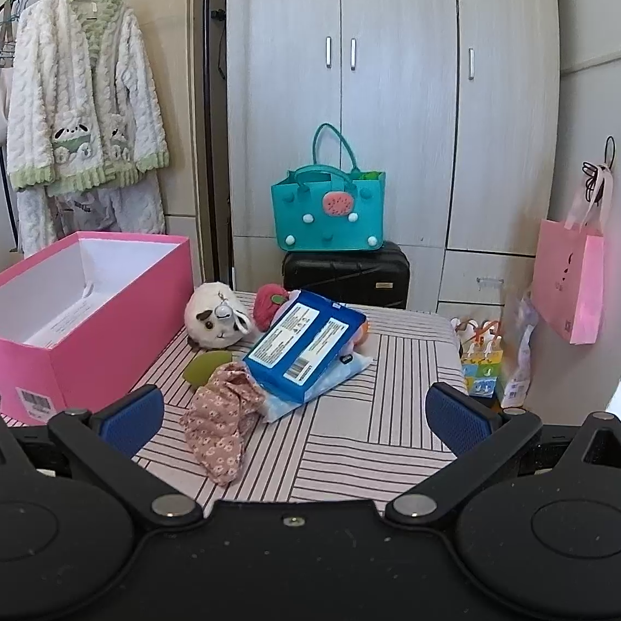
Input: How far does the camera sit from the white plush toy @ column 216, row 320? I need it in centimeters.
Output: around 43.8 centimeters
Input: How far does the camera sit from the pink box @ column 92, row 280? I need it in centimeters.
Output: around 56.8 centimeters
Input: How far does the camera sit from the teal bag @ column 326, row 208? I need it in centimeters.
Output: around 101.5 centimeters
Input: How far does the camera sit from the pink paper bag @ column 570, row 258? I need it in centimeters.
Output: around 82.1 centimeters
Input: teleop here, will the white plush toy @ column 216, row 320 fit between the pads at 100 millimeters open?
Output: yep
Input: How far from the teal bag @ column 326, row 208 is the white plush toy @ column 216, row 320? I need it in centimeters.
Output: around 64.9 centimeters
